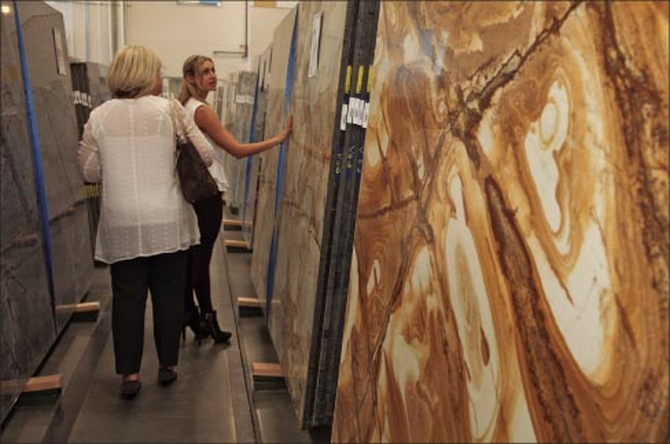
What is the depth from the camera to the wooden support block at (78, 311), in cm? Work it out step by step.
Opposite edges: (55, 312), (101, 309)
Actual size parallel to the image plane ≈ 27.6 cm
Apparent size = √((101 − 55)² + (312 − 309)²) = 46 px
Focal length ≈ 740 px
Distance = focal length × actual size ÷ apparent size = 740 × 27.6 ÷ 46 = 444.0 cm
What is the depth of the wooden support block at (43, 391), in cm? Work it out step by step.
Opposite edges: (22, 389), (62, 389)
Actual size parallel to the image plane ≈ 18.0 cm
Apparent size = 62 − 22 = 40 px
Distance = focal length × actual size ÷ apparent size = 740 × 18.0 ÷ 40 = 333.0 cm
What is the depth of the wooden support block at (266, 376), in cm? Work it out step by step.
Opposite edges: (252, 376), (284, 376)
Actual size parallel to the image plane ≈ 15.3 cm
Apparent size = 284 − 252 = 32 px
Distance = focal length × actual size ÷ apparent size = 740 × 15.3 ÷ 32 = 353.8 cm
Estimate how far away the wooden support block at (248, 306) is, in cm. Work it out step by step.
Opposite edges: (237, 307), (263, 307)
Actual size parallel to the image plane ≈ 16.9 cm
Apparent size = 263 − 237 = 26 px
Distance = focal length × actual size ÷ apparent size = 740 × 16.9 ÷ 26 = 481.0 cm
